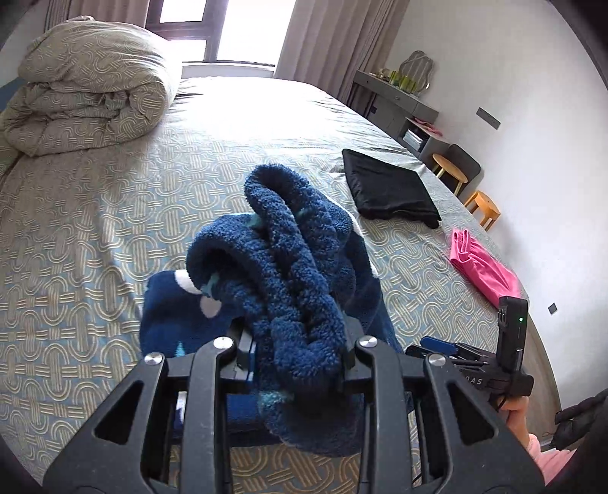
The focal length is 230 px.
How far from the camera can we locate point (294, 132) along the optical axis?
27.72 inches

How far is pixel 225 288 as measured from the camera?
0.10 meters

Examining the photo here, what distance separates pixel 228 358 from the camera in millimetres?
76

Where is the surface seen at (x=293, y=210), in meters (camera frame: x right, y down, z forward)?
(-0.001, -0.015, 0.108)

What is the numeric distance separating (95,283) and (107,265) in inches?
1.44

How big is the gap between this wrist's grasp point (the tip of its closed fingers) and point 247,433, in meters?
0.19

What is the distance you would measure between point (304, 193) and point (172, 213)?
1.179 feet

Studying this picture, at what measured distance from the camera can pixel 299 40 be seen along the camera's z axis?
158.0 centimetres

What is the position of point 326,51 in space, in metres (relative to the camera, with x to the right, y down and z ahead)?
(0.319, -1.910, 1.774)

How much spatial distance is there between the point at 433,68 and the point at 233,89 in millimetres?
2183

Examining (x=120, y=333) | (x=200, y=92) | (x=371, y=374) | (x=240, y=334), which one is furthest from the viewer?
(x=200, y=92)

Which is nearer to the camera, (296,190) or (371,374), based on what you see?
(371,374)

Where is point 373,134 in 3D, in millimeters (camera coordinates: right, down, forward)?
(344, -472, 913)

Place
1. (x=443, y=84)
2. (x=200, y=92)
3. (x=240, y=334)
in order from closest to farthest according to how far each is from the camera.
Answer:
(x=240, y=334) < (x=200, y=92) < (x=443, y=84)

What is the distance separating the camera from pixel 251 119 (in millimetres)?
711

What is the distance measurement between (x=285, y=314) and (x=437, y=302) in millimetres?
425

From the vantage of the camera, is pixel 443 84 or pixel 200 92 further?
pixel 443 84

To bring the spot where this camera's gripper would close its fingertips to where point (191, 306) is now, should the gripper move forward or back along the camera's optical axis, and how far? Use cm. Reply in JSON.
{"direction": "forward", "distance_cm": 11.6}

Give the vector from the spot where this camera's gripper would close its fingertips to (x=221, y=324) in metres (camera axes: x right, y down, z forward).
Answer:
(-0.084, 0.060, 0.119)

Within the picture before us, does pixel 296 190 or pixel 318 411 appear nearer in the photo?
pixel 318 411

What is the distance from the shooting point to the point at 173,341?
0.711ft

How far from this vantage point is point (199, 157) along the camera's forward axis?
50.8cm

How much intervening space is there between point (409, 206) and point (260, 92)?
876 millimetres

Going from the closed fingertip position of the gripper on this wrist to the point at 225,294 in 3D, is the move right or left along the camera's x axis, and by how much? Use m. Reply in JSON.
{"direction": "left", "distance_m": 0.030}

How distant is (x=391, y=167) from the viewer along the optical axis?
64.3cm

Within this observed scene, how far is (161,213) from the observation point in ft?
1.25

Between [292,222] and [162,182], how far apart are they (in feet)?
1.47
